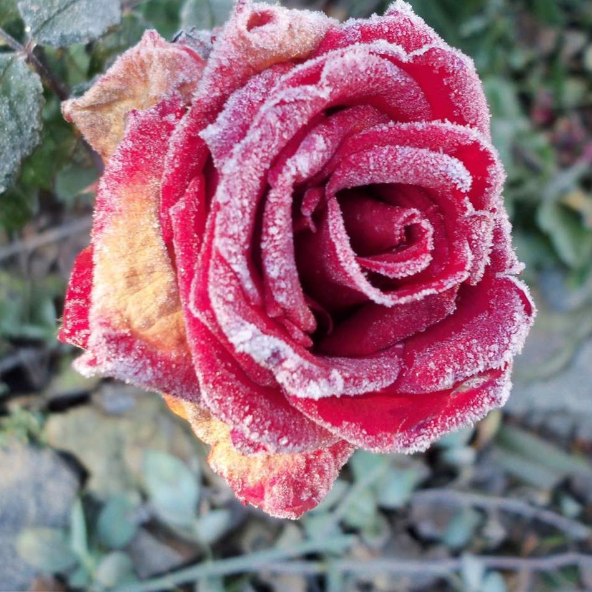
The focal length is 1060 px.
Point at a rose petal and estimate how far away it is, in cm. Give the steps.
Pixel: (135, 267)
Edge pixels: (133, 112), (138, 384)
Span in pixels = sqrt((138 - 133)^2 + (384 - 112)^2) = 272 px
Real span: about 5.3 cm
Depth = focal length * real span / span in pixels = 1060 * 5.3 / 272 = 20.7 cm
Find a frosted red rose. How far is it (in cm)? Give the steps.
Pixel: (300, 242)
Edge pixels: (236, 0), (355, 446)
Span in pixels = sqrt((355 - 236)^2 + (446 - 0)^2) = 462 px
Real span: about 8.8 cm
Depth = focal length * real span / span in pixels = 1060 * 8.8 / 462 = 20.2 cm
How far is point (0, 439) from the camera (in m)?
0.352
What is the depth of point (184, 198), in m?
0.195
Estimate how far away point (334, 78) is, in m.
0.191
